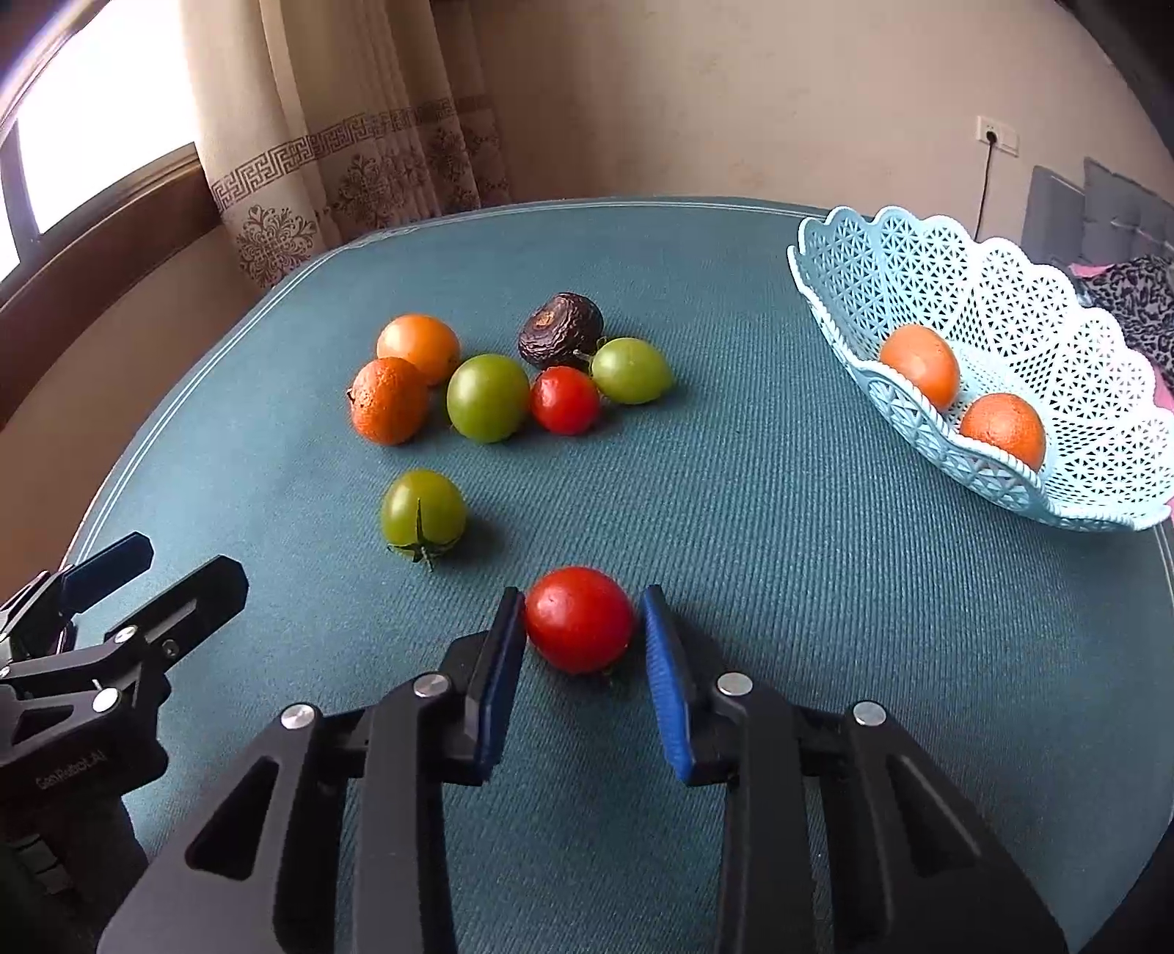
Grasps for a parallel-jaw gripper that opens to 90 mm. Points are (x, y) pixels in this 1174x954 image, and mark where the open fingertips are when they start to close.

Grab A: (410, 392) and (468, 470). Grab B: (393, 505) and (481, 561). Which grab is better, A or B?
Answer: B

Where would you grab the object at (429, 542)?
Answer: [[374, 575], [490, 489]]

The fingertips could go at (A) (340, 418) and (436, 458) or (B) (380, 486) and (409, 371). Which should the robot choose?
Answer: A

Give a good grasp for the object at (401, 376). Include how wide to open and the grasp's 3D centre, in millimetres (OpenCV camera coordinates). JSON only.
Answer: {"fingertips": [[327, 470], [473, 374]], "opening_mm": 80, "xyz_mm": [-82, -28, 190]}

